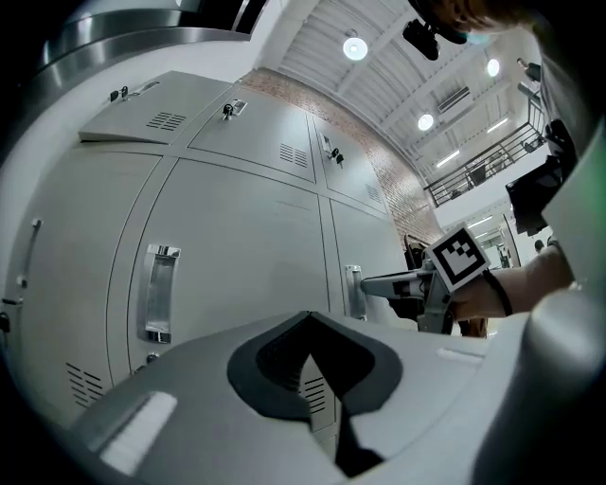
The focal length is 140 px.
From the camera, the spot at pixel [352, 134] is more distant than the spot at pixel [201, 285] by 70.9 inches.
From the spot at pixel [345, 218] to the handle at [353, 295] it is 6.4 inches.
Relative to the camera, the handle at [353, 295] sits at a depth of 9.4 inches.
